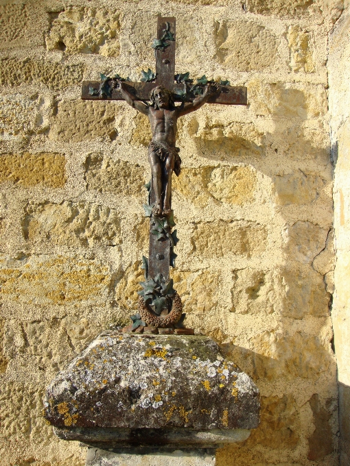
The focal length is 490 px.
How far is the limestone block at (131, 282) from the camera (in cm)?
195.0
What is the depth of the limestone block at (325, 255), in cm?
202.3
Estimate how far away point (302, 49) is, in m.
2.21
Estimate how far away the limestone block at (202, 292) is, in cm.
196.5
